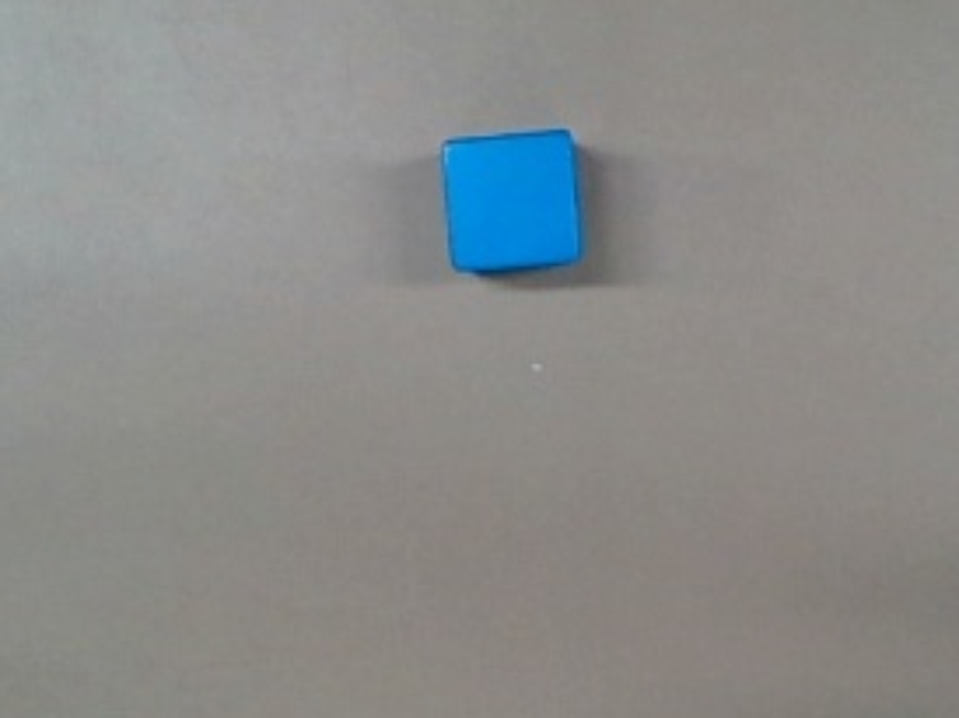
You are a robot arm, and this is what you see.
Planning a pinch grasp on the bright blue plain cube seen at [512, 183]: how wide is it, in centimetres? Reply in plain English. It's about 5 cm across.
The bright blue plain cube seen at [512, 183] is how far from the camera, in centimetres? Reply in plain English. Approximately 51 cm.
